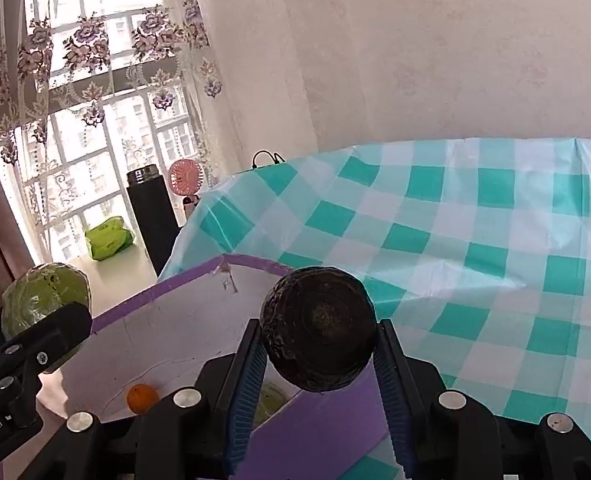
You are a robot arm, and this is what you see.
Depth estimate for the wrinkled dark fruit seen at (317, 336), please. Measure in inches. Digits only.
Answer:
4.2
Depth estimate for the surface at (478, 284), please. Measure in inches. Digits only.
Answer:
16.4
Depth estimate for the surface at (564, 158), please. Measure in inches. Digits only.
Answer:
15.2
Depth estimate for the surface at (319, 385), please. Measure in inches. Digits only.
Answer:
4.1
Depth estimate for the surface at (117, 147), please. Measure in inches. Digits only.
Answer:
46.7
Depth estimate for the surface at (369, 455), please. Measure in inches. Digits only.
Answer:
10.2
